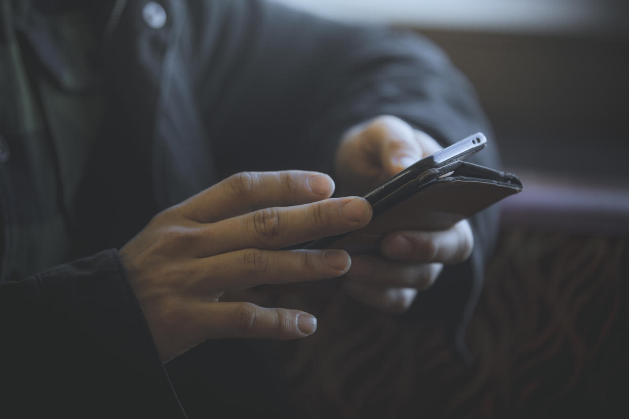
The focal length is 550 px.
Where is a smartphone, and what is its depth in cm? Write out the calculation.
Location: (428, 197)
Endpoints: (307, 247), (511, 174)
Span in the image = √((511 − 307)² + (247 − 174)²) = 217 px
Actual span ≈ 12.0 cm
Distance = focal length × actual span / span in the image = 550 × 12.0 / 217 = 30.4 cm
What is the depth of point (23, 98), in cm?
42.5
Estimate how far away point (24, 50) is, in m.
0.434
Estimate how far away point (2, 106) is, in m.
0.416
